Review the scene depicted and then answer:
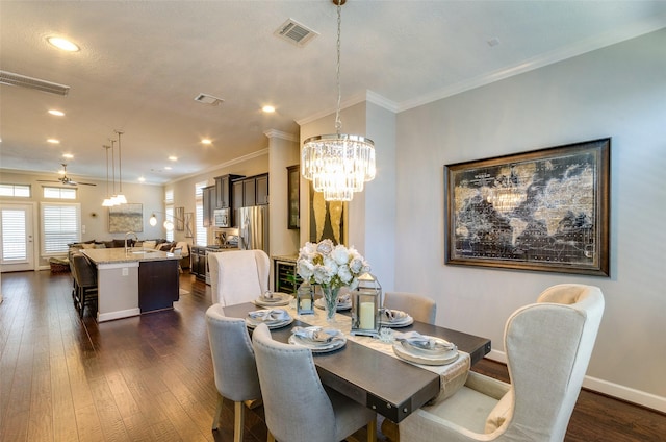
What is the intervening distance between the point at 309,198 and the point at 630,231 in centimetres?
336

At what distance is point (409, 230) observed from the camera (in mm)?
3783

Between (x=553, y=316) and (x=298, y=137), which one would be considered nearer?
(x=553, y=316)

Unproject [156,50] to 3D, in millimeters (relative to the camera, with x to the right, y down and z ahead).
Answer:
(-1559, -1504, 2674)

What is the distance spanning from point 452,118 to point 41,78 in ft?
14.5

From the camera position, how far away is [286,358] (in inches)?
50.3

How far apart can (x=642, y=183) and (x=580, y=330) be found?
2197 mm

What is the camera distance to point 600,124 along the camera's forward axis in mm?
2555

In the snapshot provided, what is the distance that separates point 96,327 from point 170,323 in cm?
95

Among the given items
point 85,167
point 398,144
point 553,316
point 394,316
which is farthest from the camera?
point 85,167

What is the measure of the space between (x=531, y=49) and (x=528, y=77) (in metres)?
0.30

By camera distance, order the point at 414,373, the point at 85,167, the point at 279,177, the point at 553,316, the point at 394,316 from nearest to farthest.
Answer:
the point at 553,316 → the point at 414,373 → the point at 394,316 → the point at 279,177 → the point at 85,167

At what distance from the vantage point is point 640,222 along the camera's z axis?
239 centimetres

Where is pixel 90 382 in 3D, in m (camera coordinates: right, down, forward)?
(-2.23, 1.47, 2.77)

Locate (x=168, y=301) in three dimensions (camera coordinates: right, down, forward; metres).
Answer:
(-2.81, 1.37, 5.16)

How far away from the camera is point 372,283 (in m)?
1.82

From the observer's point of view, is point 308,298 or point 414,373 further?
point 308,298

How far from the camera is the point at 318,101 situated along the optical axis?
12.4 ft

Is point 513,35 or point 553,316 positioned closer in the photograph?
point 553,316

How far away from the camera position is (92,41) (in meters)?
2.53

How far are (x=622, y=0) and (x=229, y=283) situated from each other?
369 cm

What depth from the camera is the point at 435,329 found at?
1907 mm

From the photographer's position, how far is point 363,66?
294cm
